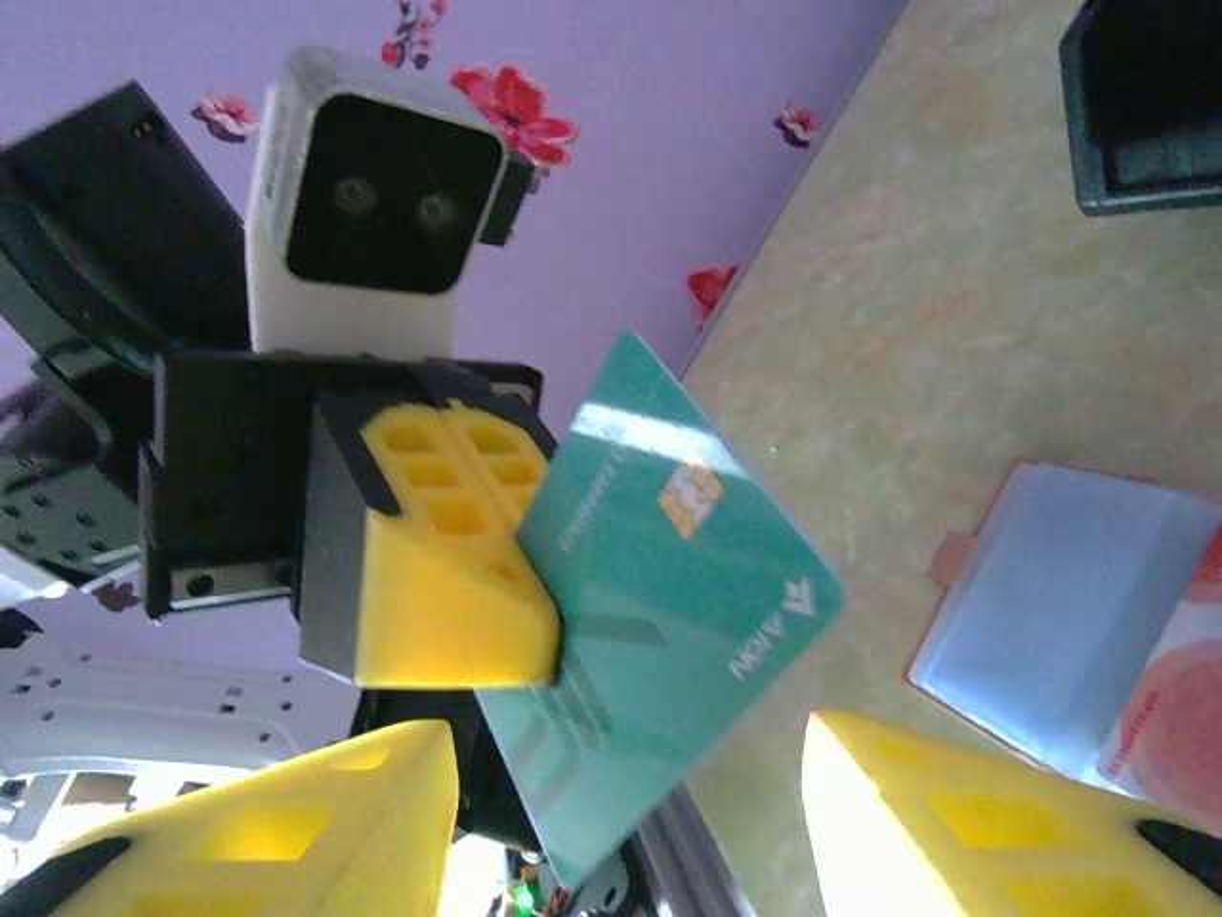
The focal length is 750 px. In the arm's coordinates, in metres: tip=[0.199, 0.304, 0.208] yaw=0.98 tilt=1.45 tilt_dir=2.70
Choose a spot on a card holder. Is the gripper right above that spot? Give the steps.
Card holder: at (1108, 621)
Where the gripper would land: below the image
Error right in the image ~ 0.013 m
Error up in the image ~ 0.104 m
Image right, in the arm's axes = (cos(yaw), sin(yaw)) = (cos(0.98), sin(0.98)) = (0.557, 0.830)
Image up, in the arm's axes = (-sin(yaw), cos(yaw)) = (-0.830, 0.557)
Move = error right * image right + error up * image up = 0.013 * (0.557, 0.830) + 0.104 * (-0.830, 0.557) = (-0.079, 0.069) m
New position = tip + move = (0.199, 0.304) + (-0.079, 0.069) = (0.120, 0.373) m
Length of the move = sqrt((-0.079)**2 + 0.069**2) = 0.105 m
Lined up (within 0.02 m)? 0.105 >= 0.02, so no
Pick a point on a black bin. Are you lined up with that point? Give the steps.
Black bin: at (1146, 96)
Where the gripper would land: below the image
Error right in the image ~ 0.141 m
Error up in the image ~ 0.243 m
Image right, in the arm's axes = (cos(yaw), sin(yaw)) = (cos(0.98), sin(0.98)) = (0.557, 0.830)
Image up, in the arm's axes = (-sin(yaw), cos(yaw)) = (-0.830, 0.557)
Move = error right * image right + error up * image up = 0.141 * (0.557, 0.830) + 0.243 * (-0.830, 0.557) = (-0.123, 0.252) m
New position = tip + move = (0.199, 0.304) + (-0.123, 0.252) = (0.076, 0.556) m
Length of the move = sqrt((-0.123)**2 + 0.252**2) = 0.280 m
Lined up (within 0.02 m)? 0.280 >= 0.02, so no
